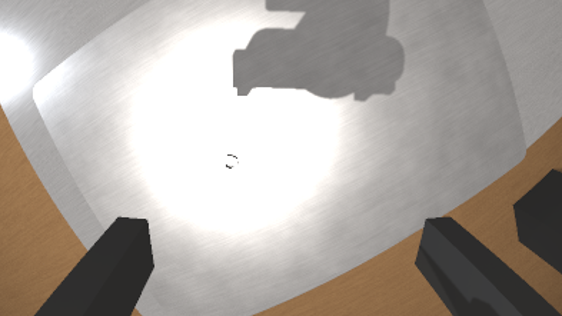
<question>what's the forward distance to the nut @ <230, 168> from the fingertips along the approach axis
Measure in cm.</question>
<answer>About 22.6 centimeters</answer>
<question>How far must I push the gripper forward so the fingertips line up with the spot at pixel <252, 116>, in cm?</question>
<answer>About 23.2 centimeters</answer>
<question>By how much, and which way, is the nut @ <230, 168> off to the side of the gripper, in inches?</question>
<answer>Left 1.5 inches</answer>
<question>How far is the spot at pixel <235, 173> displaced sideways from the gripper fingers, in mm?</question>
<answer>Left 35 millimeters</answer>
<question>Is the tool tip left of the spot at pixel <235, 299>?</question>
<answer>No</answer>
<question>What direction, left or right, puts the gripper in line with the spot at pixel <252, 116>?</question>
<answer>Left</answer>
